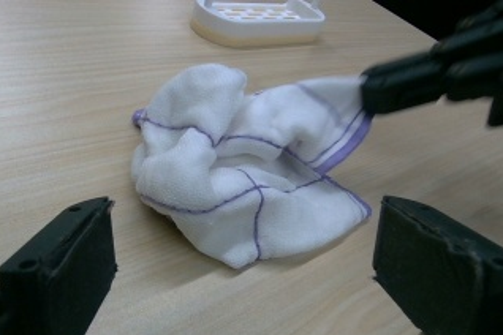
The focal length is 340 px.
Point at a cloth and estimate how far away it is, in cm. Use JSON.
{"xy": [238, 166], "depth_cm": 17.0}
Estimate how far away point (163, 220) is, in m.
0.176
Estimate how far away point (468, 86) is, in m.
0.173
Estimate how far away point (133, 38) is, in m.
0.294
